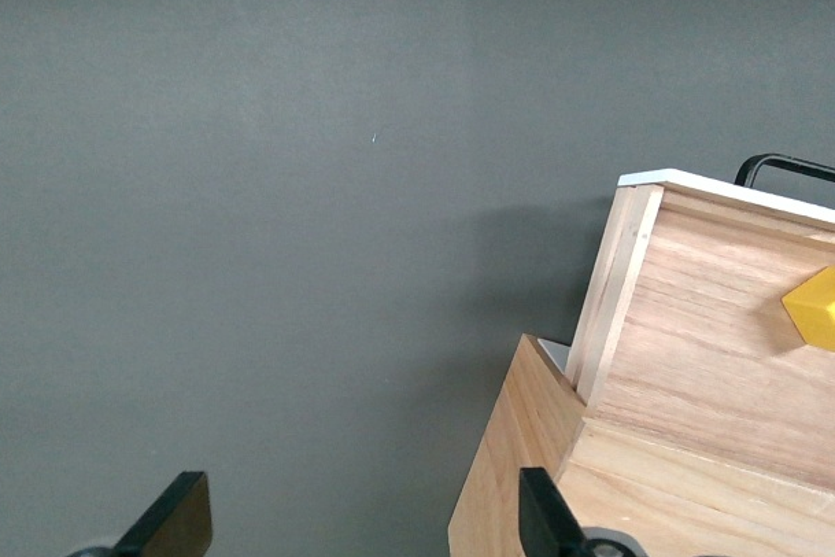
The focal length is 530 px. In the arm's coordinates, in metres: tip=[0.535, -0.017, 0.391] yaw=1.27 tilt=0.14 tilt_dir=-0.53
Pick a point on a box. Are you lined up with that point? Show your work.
Box: pixel (506, 502)
Spot straight below the gripper: (402, 277)
Gap right in the picture ≈ 0.091 m
Gap up in the picture ≈ -0.177 m
Picture right, in the arm's axes = (cos(yaw), sin(yaw)) = (cos(1.27), sin(1.27)) = (0.296, 0.955)
Picture up, in the arm's axes = (-sin(yaw), cos(yaw)) = (-0.955, 0.296)
Move = gap right * picture right + gap up * picture up = 0.091 * (0.296, 0.955) + (-0.177) * (-0.955, 0.296) = (0.196, 0.035) m
Target = tip + move = (0.535, -0.017) + (0.196, 0.035) = (0.731, 0.018) m
Distance to move = sqrt(0.196^2 + 0.035^2) = 0.199 m
Lined up (within 0.02 m)? 0.199 >= 0.02, so no
